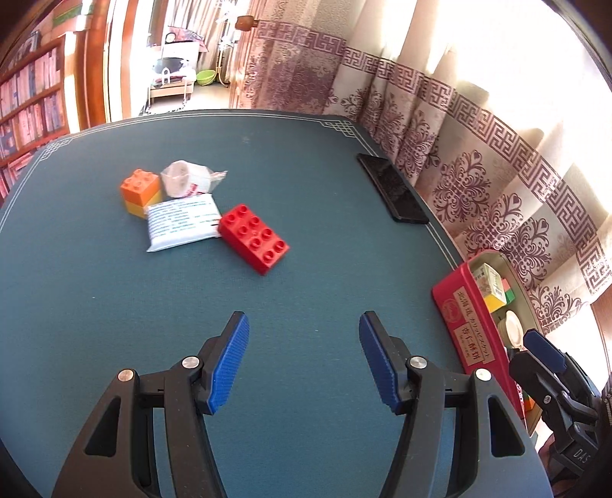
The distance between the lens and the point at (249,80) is 41.7 cm.
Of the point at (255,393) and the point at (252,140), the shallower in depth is the point at (255,393).
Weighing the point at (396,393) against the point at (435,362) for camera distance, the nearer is the point at (396,393).
